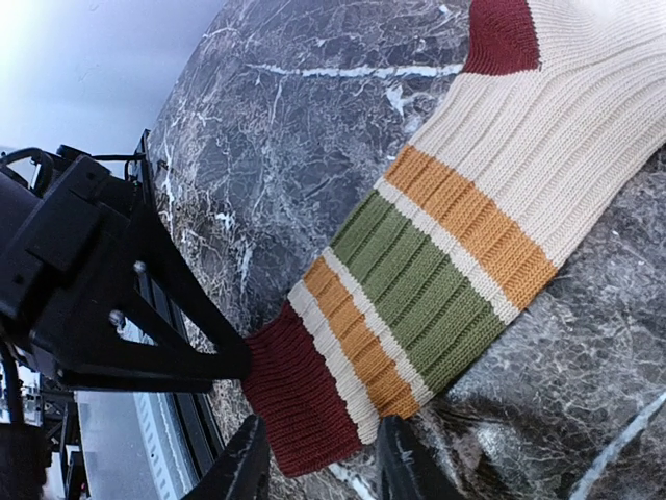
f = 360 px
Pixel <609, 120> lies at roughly 8 cm from the camera.
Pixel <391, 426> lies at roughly 9 cm from the camera.
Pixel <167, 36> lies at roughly 47 cm from the camera.
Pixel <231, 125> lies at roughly 27 cm from the camera.
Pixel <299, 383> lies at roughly 14 cm from the camera.
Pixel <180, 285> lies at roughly 14 cm from the camera.
